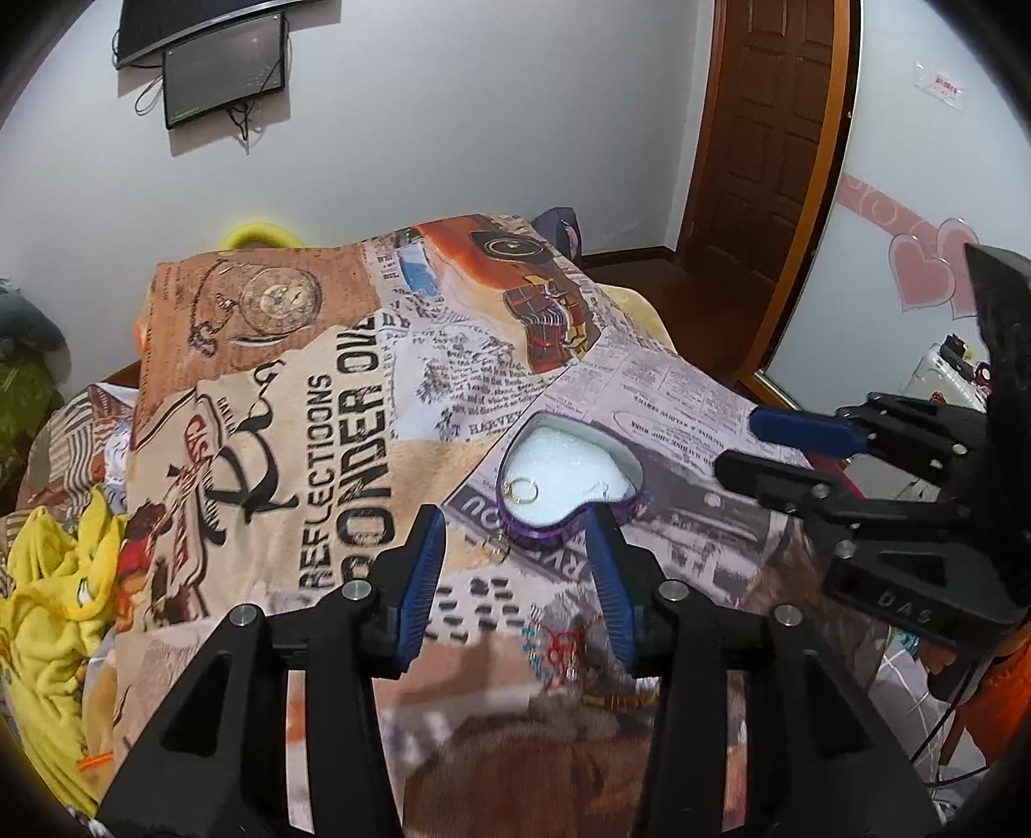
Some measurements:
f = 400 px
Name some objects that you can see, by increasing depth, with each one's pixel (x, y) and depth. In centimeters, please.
1. purple heart-shaped box: [551, 536], 23.6 cm
2. gold ring: [497, 546], 25.2 cm

